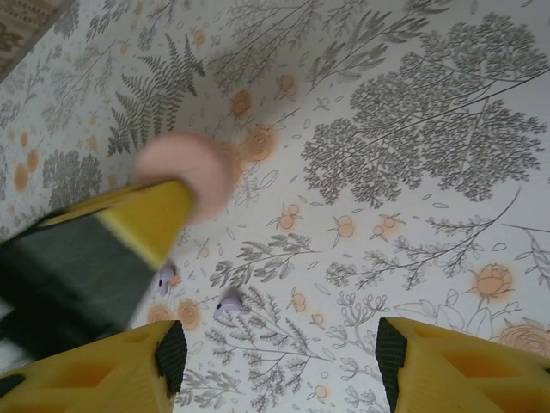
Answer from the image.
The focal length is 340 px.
What distance separates the case at [182, 172] from the camera? Use mm. Return JSON.
=> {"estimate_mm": 166}
If I'm looking through this camera, how far away is the point at [430, 140]? Use mm. Return JSON.
=> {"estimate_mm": 210}
Between the point at [308, 147] and the point at [223, 91], which is further from where the shot was taken? Return JSON.
=> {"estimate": "point at [223, 91]"}
Depth comparison between the point at [53, 75] and the point at [321, 211]: which is farther? Return JSON.
=> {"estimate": "point at [53, 75]"}
